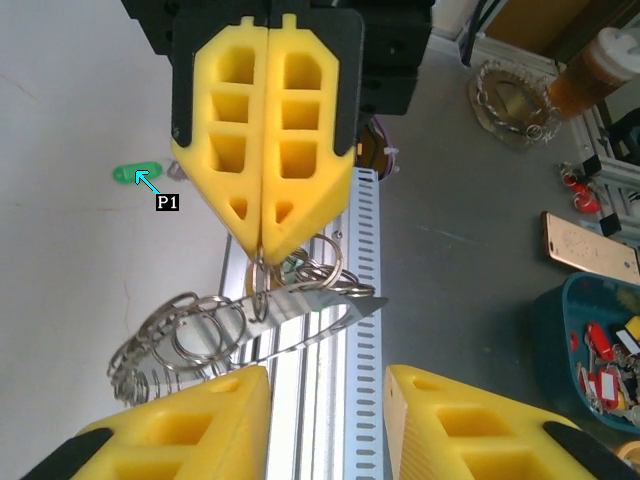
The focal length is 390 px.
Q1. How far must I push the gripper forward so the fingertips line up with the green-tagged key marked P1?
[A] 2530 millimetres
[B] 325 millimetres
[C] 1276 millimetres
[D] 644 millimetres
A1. B

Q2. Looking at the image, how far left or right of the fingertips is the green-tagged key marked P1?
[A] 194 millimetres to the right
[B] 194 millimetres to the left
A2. B

